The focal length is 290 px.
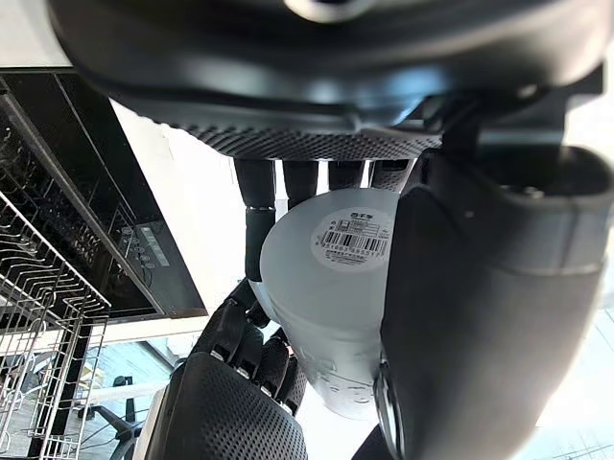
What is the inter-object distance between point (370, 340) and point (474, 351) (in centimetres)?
4.1

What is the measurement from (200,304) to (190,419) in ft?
2.040

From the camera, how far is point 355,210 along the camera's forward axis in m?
0.119

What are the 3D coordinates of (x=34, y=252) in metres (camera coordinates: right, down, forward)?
(-0.468, 0.014, 0.464)

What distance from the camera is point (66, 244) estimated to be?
0.471 meters

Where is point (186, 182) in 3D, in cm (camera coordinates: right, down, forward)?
(-16.6, -7.7, 35.7)

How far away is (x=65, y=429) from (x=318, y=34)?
747 millimetres

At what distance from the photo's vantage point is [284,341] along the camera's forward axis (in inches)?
7.25

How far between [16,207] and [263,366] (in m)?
0.473

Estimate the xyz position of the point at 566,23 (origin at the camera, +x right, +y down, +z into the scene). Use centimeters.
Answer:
(3.2, -2.9, 3.6)

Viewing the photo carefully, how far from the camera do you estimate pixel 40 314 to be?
0.567m

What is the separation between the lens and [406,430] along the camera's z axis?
0.232ft

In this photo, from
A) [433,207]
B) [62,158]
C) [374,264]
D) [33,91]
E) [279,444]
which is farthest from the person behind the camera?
[62,158]

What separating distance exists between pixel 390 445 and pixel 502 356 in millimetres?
52

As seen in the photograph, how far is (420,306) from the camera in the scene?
6.1 centimetres

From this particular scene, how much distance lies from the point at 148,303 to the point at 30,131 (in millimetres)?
424

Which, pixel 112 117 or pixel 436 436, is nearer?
pixel 436 436

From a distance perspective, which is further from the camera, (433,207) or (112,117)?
(112,117)

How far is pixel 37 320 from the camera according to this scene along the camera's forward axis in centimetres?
57.8

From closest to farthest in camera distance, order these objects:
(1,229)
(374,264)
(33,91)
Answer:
1. (374,264)
2. (33,91)
3. (1,229)

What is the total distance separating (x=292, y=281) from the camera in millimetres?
107

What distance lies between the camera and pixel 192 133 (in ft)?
0.220

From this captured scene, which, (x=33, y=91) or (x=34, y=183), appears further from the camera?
(x=34, y=183)
